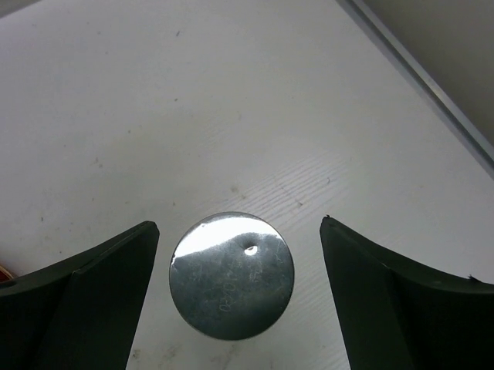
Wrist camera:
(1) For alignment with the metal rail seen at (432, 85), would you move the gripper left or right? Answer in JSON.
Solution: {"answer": "right"}
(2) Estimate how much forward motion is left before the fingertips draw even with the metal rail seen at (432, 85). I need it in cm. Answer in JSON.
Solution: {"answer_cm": 22.0}
